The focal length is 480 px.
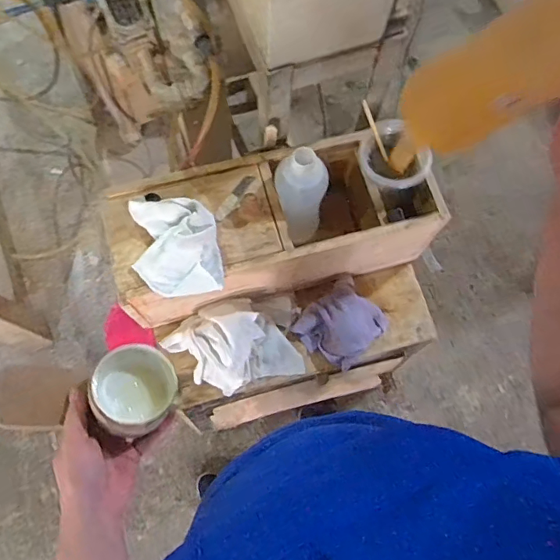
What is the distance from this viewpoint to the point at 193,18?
0.69 meters

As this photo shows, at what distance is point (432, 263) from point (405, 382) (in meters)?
0.39

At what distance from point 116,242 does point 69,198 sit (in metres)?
0.96

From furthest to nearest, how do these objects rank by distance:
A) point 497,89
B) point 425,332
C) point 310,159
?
point 425,332, point 310,159, point 497,89

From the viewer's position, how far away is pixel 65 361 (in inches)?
55.78

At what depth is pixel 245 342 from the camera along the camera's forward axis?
798 mm

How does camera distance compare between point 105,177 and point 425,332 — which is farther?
point 105,177

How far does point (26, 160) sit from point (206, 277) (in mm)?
1334

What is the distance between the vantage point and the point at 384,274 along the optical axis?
93.6cm

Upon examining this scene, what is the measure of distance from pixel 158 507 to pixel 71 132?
3.988 feet

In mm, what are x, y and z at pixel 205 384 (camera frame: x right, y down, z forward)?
(-132, 184, 850)

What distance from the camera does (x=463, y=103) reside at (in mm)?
394

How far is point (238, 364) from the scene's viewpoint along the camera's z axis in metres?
0.79

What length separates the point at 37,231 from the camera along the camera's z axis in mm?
1533

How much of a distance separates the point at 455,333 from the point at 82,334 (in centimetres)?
111.7

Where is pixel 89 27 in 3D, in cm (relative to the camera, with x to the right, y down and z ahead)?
(-45.5, -60.2, 115.2)

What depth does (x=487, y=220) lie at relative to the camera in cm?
151.8

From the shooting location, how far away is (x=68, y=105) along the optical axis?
1.70m

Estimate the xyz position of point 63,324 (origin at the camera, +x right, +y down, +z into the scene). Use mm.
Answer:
(-635, 130, 1417)

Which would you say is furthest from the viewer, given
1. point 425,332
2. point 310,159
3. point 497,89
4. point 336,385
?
point 336,385

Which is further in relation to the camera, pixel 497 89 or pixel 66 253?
pixel 66 253

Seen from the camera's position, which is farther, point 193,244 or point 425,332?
point 425,332

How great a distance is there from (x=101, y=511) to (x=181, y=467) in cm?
97.8
